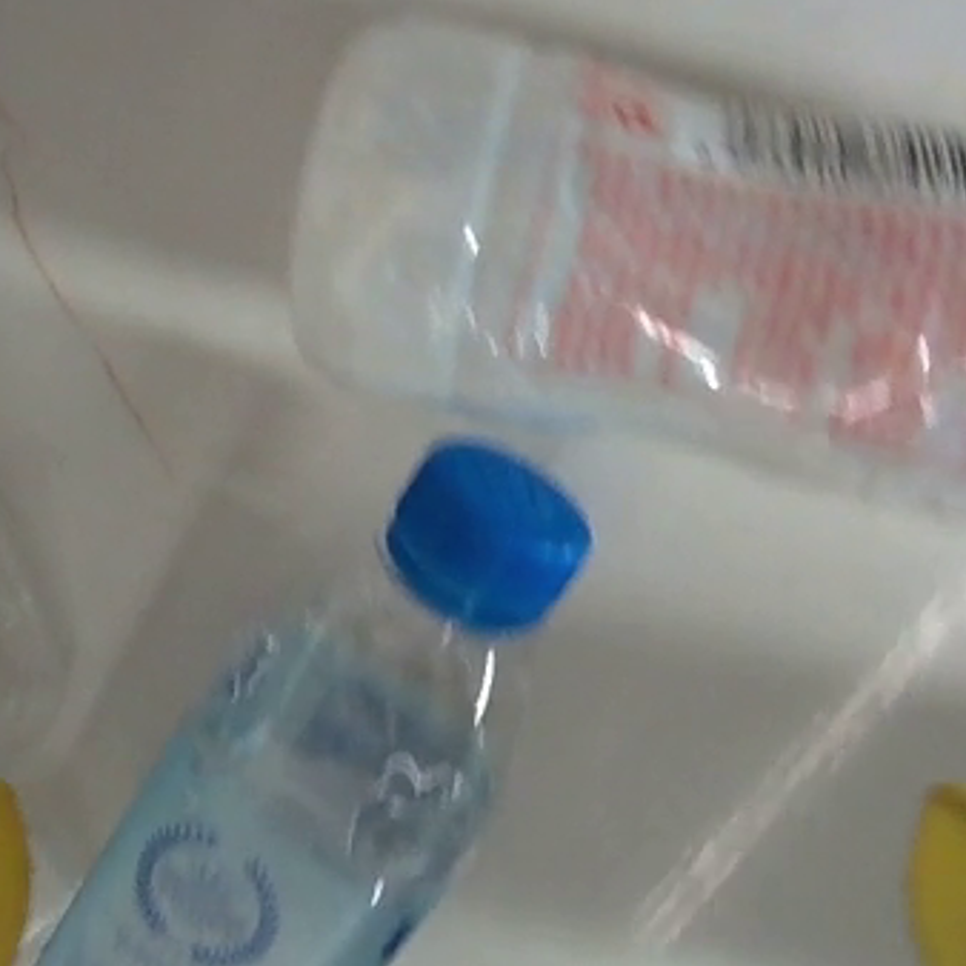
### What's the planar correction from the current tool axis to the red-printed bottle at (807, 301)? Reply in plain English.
It's 1.6 inches to the right and 1.0 inches up.

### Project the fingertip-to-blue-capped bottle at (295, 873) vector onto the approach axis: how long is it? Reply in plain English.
2.5 inches along the approach axis.

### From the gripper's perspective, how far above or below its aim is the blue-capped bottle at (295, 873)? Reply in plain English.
Looks like 3.0 inches down.

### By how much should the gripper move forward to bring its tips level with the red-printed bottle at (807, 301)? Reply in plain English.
The red-printed bottle at (807, 301): 2.5 inches.

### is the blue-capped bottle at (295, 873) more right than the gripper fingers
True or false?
False

